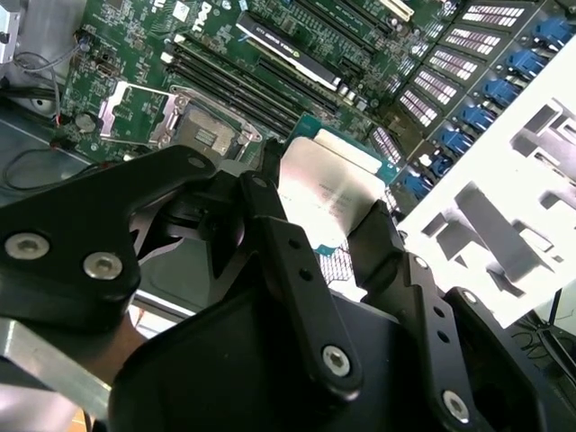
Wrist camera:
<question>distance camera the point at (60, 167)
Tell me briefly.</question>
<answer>Roughly 14.1 inches from the viewpoint.</answer>
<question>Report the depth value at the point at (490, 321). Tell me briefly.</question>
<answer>4.2 inches from the camera.</answer>
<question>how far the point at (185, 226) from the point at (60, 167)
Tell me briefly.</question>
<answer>12.6 inches or so.</answer>
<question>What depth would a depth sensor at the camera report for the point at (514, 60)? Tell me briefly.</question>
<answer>8.7 inches.</answer>
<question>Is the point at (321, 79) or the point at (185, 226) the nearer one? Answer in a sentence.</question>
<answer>The point at (185, 226) is closer to the camera.</answer>
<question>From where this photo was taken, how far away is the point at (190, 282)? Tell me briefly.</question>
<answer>12.9 inches from the camera.</answer>
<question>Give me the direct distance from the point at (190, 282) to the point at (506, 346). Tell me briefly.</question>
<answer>About 10.9 inches, straight-line.</answer>
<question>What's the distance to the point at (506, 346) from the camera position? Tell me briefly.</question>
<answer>Close to 3.8 inches.</answer>
